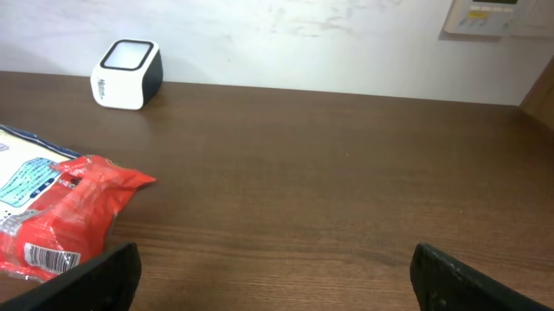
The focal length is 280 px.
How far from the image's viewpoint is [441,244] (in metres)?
0.304

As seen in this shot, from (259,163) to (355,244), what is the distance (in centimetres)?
16.7

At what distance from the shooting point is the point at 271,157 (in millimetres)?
409

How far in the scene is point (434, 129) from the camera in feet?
1.698

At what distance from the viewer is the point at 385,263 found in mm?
279

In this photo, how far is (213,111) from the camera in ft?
1.672

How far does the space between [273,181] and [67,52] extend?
535 mm

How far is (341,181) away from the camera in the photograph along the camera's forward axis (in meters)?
0.376

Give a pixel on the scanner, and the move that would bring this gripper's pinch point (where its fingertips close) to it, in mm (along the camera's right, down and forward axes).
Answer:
(127,73), offset (-247, -171, 375)

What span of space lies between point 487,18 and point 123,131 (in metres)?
0.674

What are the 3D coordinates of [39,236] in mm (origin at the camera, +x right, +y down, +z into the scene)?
(-188, 66, 222)

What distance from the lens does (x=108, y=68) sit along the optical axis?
18.64 inches

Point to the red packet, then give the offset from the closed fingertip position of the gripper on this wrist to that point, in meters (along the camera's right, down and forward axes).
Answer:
(64, 215), offset (-0.175, 0.016, 0.137)

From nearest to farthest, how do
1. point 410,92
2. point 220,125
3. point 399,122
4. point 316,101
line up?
point 220,125 < point 399,122 < point 316,101 < point 410,92

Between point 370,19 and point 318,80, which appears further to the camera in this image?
point 318,80

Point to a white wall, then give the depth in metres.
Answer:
(286,34), 0.552 metres

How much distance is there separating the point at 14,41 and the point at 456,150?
865 millimetres

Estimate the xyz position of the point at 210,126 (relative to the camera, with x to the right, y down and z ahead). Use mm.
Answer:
(-106, -47, 467)

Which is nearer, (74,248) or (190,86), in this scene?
(74,248)

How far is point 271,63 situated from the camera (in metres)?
0.586
